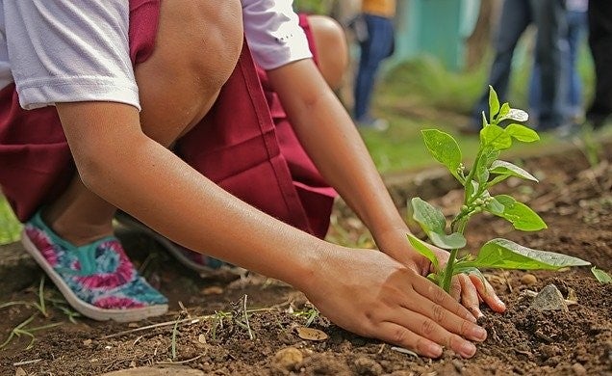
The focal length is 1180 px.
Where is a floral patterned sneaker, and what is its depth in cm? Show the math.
Location: (92, 275)
Opposite edges: (23, 232), (162, 313)
Span in pixels = √((162 - 23)² + (313 - 232)²) = 161 px
Real span ≈ 19.7 cm
Distance from the camera = focal length × real span / span in pixels = 1180 × 19.7 / 161 = 144.4 cm
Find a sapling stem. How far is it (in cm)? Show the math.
Location: (483, 201)
Opposite edges: (477, 273), (491, 88)
Span in pixels = √((491 - 477)² + (273 - 88)²) = 186 px
Real span ≈ 17.7 cm
Distance from the camera = focal length × real span / span in pixels = 1180 × 17.7 / 186 = 112.3 cm
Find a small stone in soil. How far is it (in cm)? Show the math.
Location: (549, 300)
Opposite edges: (533, 300), (564, 300)
Span in pixels = 564 - 533 = 31 px
Real span ≈ 3.1 cm
Distance from the camera = focal length × real span / span in pixels = 1180 × 3.1 / 31 = 118.0 cm
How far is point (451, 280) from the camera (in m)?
1.206
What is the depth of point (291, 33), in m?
1.445
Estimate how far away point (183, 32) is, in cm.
127.7
